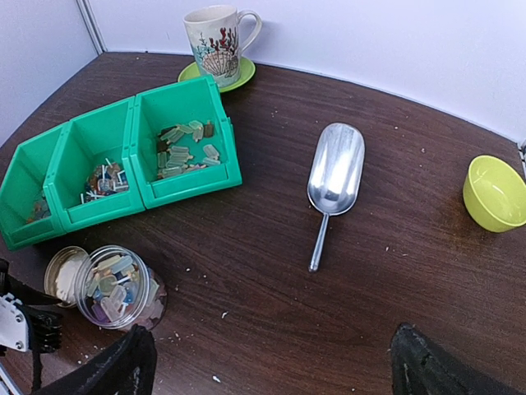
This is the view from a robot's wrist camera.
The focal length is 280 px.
1. What is the distance that the fingertips are from the mug?
[1] 439 millimetres
[2] 194 millimetres
[3] 292 millimetres
[1] 439 millimetres
2. The metal scoop: left or right of the hand?
[1] right
[2] left
[1] right
3. How far does the hand need to go straight ahead to be even with the small yellow-green cup?
[1] 66 millimetres
[2] 123 millimetres
[3] 229 millimetres
[4] 425 millimetres
[3] 229 millimetres
4. how much distance between gripper fingers and the jar at pixel (119,292)
[1] 144 millimetres
[2] 209 millimetres
[2] 209 millimetres
